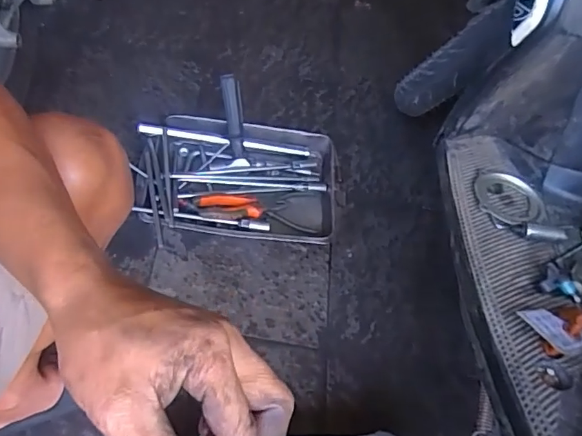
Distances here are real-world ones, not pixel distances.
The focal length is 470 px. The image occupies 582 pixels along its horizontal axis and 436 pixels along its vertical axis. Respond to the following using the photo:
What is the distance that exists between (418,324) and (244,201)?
1.133 feet

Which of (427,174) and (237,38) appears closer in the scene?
(427,174)

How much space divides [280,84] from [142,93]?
11.73 inches

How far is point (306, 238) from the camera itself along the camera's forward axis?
794mm

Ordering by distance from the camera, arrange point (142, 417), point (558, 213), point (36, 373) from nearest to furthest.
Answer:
1. point (142, 417)
2. point (36, 373)
3. point (558, 213)

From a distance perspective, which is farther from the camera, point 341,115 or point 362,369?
point 341,115

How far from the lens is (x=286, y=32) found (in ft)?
3.624

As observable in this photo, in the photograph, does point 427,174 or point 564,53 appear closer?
point 564,53

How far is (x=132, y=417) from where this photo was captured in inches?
8.64

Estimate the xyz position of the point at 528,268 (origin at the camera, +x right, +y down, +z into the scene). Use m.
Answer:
(0.267, 0.055, 0.584)

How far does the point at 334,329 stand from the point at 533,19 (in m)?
0.505

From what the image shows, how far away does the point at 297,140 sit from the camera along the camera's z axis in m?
0.923

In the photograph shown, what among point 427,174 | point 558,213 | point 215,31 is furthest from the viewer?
point 215,31

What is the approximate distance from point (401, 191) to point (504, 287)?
0.404 metres

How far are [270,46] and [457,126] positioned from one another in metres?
0.557

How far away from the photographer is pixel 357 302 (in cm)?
81.3

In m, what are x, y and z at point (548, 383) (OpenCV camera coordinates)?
(0.240, 0.155, 0.497)

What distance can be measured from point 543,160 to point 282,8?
0.761 metres

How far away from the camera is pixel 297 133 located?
922 mm

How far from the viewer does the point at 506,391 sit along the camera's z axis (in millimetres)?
473

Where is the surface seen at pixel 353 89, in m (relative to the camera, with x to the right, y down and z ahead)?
(0.135, -0.285, 1.052)

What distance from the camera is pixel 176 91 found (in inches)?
38.17

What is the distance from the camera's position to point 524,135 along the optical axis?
67.4 centimetres
